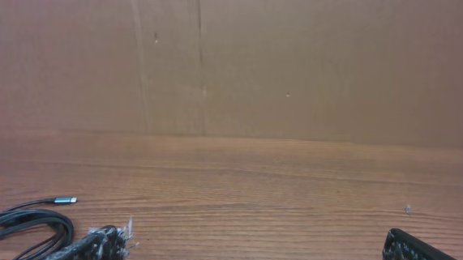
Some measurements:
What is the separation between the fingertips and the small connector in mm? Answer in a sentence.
The fingertips are 436 mm from the small connector.
